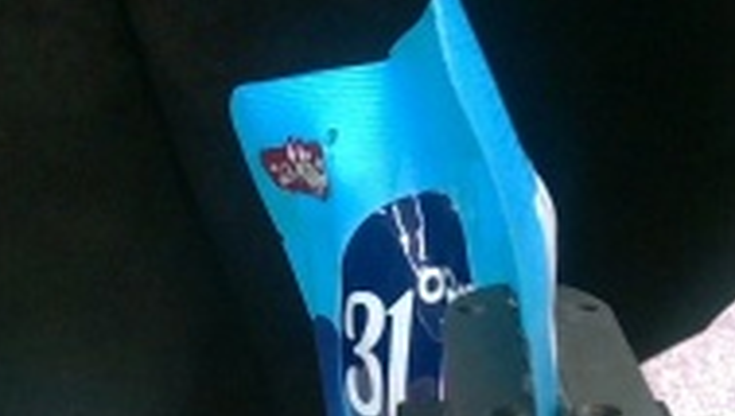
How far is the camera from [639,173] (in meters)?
1.267

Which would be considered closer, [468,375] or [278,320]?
[468,375]

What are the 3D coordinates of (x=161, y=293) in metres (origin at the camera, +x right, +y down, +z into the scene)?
(-0.253, 0.109, 1.078)

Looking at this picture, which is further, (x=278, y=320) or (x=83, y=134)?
(x=278, y=320)

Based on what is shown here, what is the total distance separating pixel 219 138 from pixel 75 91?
165 millimetres

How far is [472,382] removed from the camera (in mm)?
84

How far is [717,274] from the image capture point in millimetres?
1380

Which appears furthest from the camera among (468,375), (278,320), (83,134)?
(278,320)

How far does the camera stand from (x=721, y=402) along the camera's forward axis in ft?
4.055

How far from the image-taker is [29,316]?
1022 millimetres

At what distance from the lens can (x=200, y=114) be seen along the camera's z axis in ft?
3.408

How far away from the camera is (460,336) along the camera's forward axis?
95 millimetres

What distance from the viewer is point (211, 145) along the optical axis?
1.055 meters

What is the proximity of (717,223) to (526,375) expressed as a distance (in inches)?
54.59

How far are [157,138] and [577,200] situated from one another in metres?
0.595

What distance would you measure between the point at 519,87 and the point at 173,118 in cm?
45.4

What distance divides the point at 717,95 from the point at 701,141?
73 millimetres

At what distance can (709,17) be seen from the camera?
1.238 m

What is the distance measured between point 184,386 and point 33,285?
22.8 cm

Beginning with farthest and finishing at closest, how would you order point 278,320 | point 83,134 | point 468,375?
point 278,320 > point 83,134 > point 468,375

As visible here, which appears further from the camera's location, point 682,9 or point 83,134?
point 682,9

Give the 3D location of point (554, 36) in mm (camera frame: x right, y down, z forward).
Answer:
(255, -228, 1153)

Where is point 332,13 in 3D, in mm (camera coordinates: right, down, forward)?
(-38, -230, 1056)
